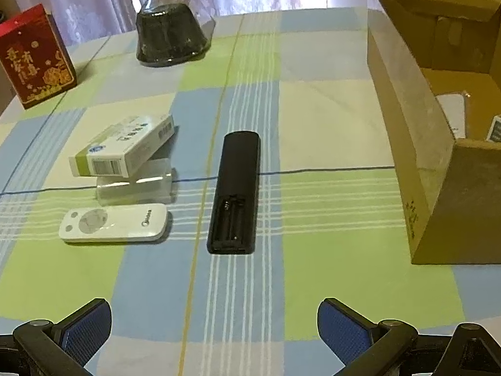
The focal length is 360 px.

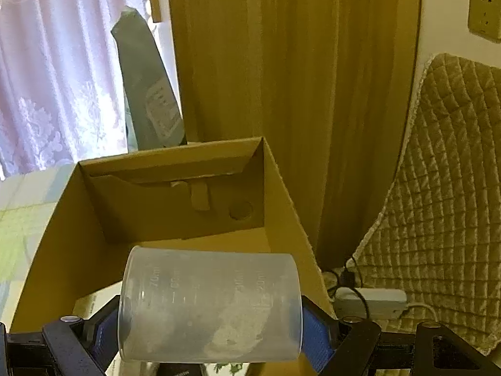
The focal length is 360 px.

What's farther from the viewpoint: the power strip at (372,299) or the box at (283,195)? the power strip
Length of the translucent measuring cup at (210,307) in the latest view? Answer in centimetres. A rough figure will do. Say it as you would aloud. six centimetres
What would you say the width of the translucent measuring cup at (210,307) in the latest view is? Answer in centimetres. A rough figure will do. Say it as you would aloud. four centimetres
